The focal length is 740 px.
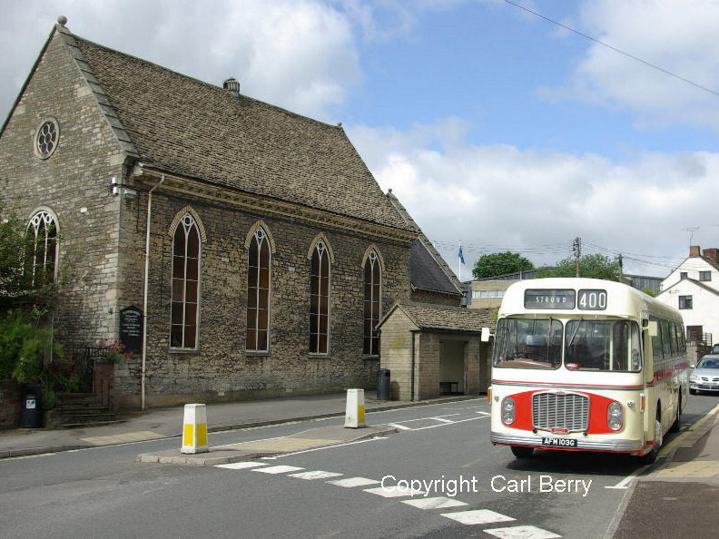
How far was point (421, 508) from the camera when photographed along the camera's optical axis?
8.86 metres

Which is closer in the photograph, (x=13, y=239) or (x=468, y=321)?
(x=13, y=239)

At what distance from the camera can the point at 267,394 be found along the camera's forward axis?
26.2m

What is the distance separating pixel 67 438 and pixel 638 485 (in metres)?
12.5

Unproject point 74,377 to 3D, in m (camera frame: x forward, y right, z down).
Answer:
(20.44, -7.86, 2.99)

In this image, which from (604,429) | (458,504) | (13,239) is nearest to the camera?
(458,504)

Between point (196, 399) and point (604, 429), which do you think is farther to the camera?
point (196, 399)

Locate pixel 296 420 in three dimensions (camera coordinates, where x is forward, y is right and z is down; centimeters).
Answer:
(2032, -173, 414)

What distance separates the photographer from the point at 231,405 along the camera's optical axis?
23.8 meters

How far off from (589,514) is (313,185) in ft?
74.1

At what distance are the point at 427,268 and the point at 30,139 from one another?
20243 mm

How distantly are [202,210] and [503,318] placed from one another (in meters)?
14.7

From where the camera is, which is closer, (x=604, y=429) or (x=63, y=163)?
(x=604, y=429)

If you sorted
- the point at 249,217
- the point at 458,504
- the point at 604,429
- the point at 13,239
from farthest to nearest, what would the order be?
the point at 249,217 → the point at 13,239 → the point at 604,429 → the point at 458,504

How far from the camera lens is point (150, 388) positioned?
73.2 feet

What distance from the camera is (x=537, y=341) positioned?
11712 millimetres

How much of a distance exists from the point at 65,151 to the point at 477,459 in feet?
58.7

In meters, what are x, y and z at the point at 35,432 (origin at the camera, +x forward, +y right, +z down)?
(17.96, -7.85, 3.95)

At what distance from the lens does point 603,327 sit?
37.6 ft

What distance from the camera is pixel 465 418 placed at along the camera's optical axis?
20.1m

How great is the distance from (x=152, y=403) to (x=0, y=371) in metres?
4.80

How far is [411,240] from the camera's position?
109 ft

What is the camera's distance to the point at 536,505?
30.0 feet
